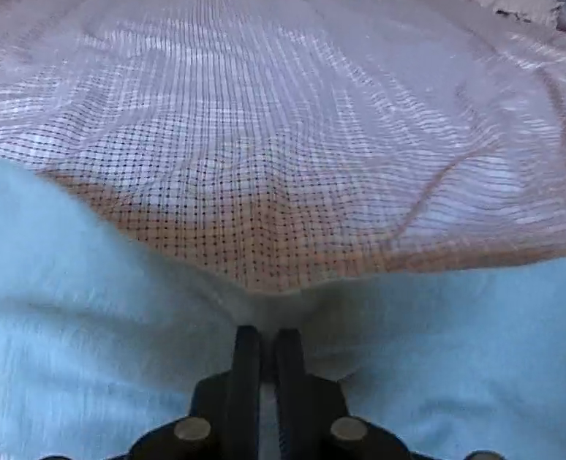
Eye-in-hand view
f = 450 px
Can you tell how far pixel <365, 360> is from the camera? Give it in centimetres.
Approx. 13.2 cm

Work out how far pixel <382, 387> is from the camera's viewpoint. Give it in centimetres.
Approx. 13.2 cm

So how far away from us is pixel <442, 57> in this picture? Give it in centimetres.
Approx. 57.3 cm

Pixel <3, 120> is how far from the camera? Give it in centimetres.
Approx. 34.5 cm

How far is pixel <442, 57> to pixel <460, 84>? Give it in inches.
Approx. 3.6 in

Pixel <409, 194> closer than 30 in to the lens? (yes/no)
Yes

